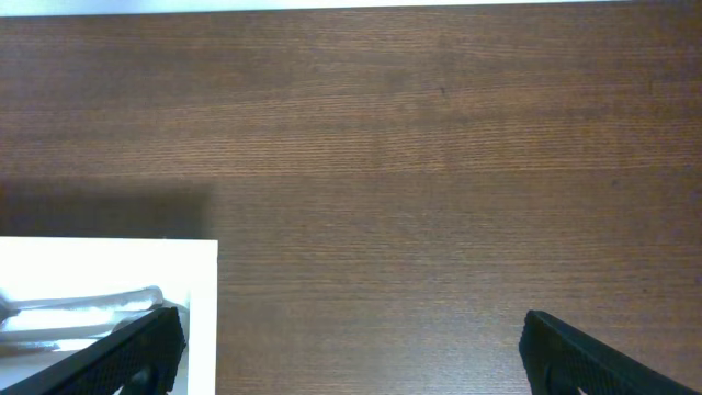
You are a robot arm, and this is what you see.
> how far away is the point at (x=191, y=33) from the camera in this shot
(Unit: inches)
12.5 inches
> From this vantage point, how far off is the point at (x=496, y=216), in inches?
11.5 inches
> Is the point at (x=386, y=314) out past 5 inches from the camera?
yes
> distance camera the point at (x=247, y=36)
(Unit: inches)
12.5 inches
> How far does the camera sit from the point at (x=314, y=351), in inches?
11.2 inches
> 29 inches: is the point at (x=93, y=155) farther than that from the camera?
no
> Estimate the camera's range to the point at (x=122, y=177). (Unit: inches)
12.0 inches
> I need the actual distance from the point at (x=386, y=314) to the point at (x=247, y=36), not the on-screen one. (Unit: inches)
10.6 inches
